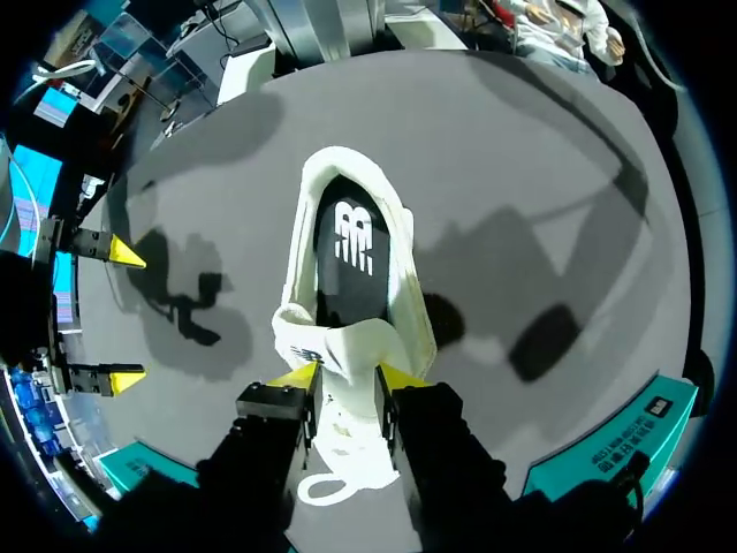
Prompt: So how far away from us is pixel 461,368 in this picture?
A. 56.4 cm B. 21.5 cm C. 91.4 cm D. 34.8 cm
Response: B.

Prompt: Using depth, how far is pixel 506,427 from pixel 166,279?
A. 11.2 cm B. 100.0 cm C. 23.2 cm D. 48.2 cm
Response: D.

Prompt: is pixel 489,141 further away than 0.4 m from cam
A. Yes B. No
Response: B.

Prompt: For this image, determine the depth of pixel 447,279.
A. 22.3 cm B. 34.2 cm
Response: A.

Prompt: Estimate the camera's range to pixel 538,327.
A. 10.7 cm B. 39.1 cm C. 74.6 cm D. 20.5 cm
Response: D.

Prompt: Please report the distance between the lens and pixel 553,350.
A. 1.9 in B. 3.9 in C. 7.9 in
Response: C.

